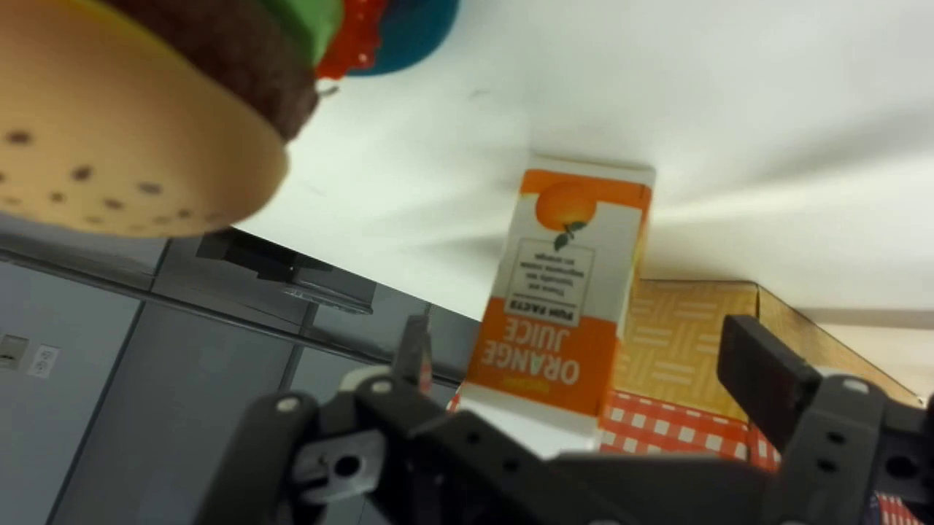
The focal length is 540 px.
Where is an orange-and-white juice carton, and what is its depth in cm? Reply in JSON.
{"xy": [536, 385], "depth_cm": 14.5}
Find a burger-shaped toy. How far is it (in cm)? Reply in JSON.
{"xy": [160, 95], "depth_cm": 6.6}
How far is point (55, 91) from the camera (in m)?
0.060
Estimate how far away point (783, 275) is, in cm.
21.1
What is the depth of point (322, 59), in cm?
10.1
